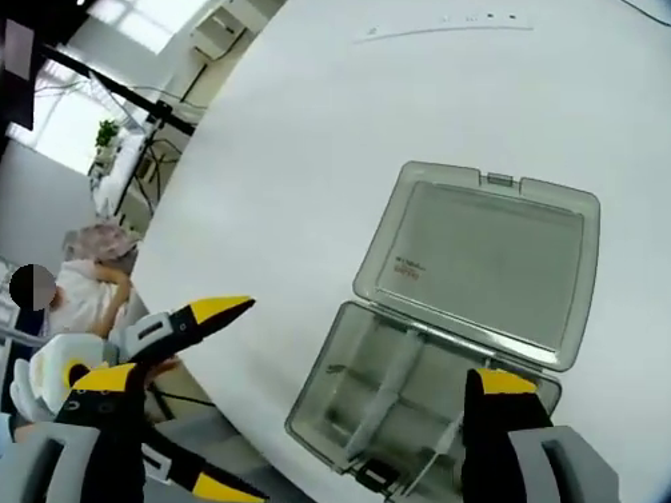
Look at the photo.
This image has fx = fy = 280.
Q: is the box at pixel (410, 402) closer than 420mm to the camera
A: yes
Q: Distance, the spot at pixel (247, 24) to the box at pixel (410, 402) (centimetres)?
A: Looks like 395.4cm.
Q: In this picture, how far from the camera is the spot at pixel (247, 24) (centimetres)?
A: Its depth is about 257.0cm.
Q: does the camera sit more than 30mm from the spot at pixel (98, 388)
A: yes
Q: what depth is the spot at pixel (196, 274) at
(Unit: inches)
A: That's 15.6in.
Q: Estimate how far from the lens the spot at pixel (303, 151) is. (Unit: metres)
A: It's roughly 0.344m from the lens.
